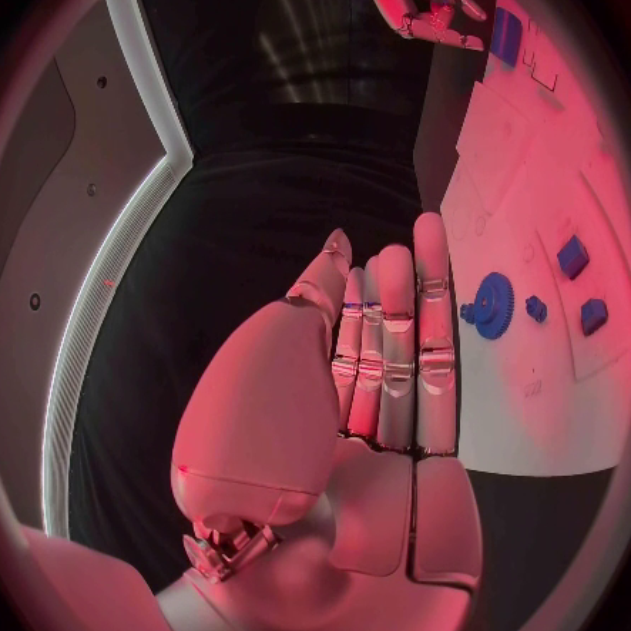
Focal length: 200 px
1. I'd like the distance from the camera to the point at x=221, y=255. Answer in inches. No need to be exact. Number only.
34
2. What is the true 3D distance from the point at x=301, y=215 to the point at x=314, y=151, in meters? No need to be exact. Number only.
0.55
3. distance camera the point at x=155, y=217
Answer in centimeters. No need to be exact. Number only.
109
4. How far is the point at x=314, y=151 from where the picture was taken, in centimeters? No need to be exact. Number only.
115
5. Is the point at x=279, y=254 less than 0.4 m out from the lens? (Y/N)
N.
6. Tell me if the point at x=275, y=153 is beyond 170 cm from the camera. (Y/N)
N.
